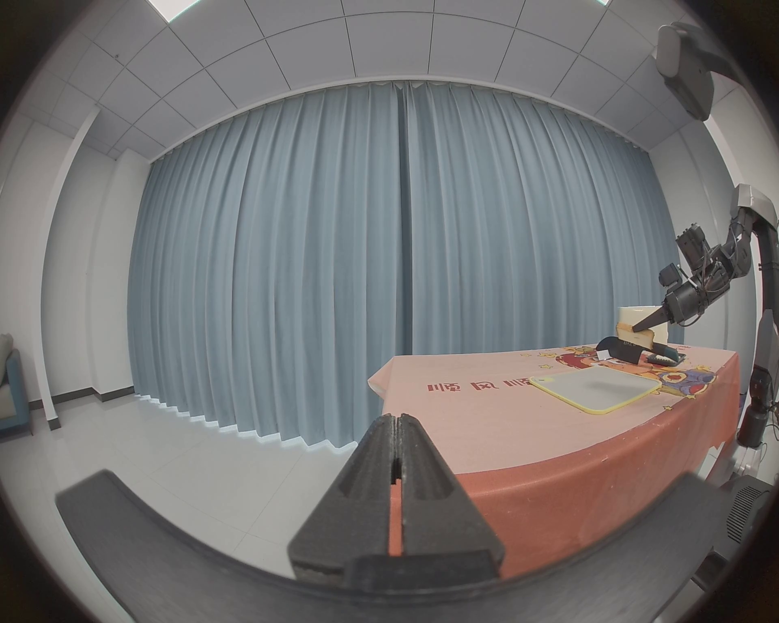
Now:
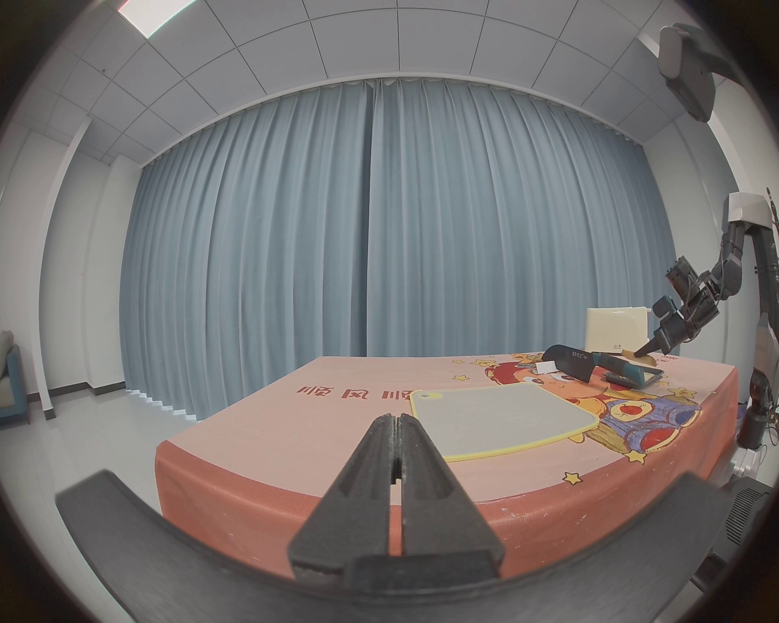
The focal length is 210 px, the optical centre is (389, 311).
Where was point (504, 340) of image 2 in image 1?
[536, 337]
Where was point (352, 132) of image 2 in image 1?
[387, 132]
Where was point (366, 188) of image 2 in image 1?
[406, 189]
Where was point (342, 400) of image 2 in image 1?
[482, 392]
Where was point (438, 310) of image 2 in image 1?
[479, 310]
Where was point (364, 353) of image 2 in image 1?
[410, 352]
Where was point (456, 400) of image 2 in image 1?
[565, 380]
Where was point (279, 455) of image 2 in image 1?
[507, 442]
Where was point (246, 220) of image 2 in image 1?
[276, 217]
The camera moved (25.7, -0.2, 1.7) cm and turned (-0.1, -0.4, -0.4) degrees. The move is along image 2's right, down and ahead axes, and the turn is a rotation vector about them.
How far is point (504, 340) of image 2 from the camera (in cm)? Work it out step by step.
Same point in image 1: (536, 337)
Lens distortion: too large to triangulate
Depth ≈ 111.2 cm
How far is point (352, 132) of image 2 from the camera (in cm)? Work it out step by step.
Same point in image 1: (387, 132)
Lens distortion: too large to triangulate
Depth ≈ 117.4 cm
